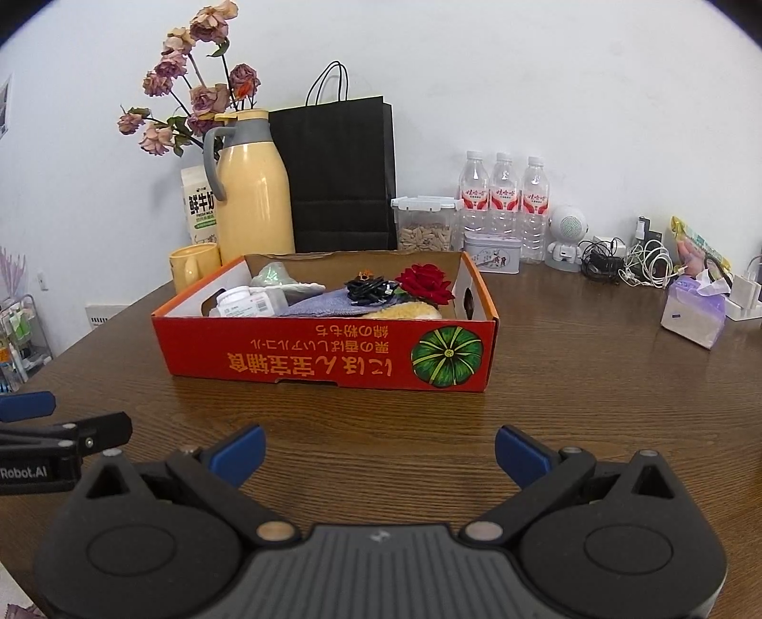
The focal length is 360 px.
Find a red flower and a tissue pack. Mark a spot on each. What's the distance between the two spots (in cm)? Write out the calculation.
Red flower: at (424, 282), depth ≈ 33.7 cm
Tissue pack: at (681, 308), depth ≈ 37.7 cm
Difference in the image plane ≈ 39.5 cm
Depth difference = 37.7 - 33.7 = 4.0 cm
Total distance = √(difference in the image plane² + depth difference²) = √(39.5² + 4.0²) = 39.7 cm
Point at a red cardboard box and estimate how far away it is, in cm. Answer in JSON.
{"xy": [448, 353], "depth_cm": 28.8}
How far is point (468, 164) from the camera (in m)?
0.644
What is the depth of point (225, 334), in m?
0.298
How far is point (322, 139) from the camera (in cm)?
59.1
